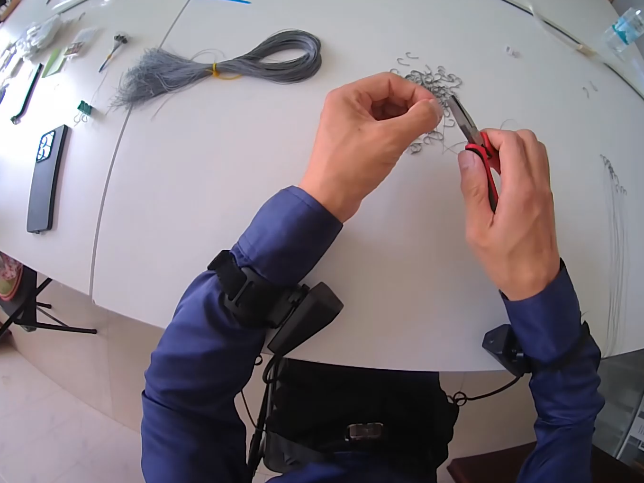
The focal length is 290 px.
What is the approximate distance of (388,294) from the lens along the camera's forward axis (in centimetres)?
25.6

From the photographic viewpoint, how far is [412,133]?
176 mm

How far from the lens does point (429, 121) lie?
17.5 cm

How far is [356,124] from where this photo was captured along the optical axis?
0.19m

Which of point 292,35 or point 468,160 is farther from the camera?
point 292,35

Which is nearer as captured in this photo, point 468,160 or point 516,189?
point 516,189

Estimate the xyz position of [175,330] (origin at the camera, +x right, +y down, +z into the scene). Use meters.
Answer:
(-0.121, 0.073, 0.210)

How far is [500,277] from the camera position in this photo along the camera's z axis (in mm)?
188

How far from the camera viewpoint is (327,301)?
22.5 centimetres

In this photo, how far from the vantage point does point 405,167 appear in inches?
10.87

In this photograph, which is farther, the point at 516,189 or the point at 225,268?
the point at 225,268

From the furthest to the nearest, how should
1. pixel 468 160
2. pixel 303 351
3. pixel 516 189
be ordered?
1. pixel 303 351
2. pixel 468 160
3. pixel 516 189

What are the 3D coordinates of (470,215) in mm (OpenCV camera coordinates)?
(109, -19, 192)

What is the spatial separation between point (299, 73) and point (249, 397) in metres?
0.72

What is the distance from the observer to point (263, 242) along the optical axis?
0.20m

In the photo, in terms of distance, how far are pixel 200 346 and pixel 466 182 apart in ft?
0.77

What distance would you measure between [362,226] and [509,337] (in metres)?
0.18

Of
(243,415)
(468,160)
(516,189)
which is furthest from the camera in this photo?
(243,415)

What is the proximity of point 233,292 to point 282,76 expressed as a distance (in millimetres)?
233

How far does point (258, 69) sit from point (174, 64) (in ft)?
0.41

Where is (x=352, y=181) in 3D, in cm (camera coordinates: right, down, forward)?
(2.0, -3.9, 18.7)

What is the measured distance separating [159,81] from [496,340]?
19.01 inches

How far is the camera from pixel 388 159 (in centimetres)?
18.3
